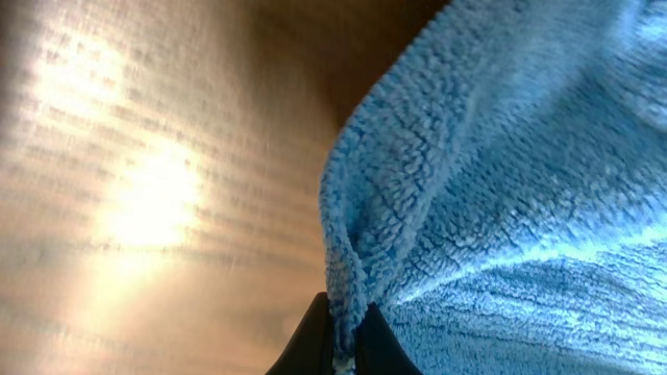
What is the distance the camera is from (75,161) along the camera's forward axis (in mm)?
99

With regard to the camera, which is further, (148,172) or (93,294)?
(93,294)

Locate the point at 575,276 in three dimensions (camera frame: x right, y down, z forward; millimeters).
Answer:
(119, 44, 166)

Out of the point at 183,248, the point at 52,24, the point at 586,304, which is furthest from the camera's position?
the point at 586,304

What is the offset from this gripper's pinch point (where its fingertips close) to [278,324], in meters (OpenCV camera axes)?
(-0.027, 0.033, 0.071)

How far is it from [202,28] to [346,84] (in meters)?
0.043

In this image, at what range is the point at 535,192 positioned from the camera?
0.132 meters

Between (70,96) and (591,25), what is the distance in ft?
0.510

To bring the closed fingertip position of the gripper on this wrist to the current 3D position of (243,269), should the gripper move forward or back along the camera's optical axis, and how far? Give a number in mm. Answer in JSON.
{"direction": "forward", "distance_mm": 45}

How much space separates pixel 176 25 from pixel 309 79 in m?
0.037

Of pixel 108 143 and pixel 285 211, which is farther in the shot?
pixel 285 211

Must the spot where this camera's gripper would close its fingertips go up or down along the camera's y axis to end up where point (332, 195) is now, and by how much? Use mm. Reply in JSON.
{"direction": "up", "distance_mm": 32}

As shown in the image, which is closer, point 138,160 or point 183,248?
point 138,160

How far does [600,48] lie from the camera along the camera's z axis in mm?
113

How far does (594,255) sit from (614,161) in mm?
53

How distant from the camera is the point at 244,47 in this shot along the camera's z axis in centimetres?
9.2

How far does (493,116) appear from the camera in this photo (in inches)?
4.60

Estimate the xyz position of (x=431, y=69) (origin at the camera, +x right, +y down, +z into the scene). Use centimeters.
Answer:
(2.9, -3.6, 10.1)

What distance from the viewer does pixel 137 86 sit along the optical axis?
0.092m

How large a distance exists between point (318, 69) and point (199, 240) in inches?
2.99

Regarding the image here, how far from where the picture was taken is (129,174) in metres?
0.106

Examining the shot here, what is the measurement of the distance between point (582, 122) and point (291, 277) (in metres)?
0.131

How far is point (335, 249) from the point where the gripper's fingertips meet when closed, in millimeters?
16

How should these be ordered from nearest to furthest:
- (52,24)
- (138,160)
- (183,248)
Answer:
1. (52,24)
2. (138,160)
3. (183,248)

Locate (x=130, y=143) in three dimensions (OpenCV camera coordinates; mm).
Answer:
(-61, -14, 100)

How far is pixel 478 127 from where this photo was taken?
0.117 m

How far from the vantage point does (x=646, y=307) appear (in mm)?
183
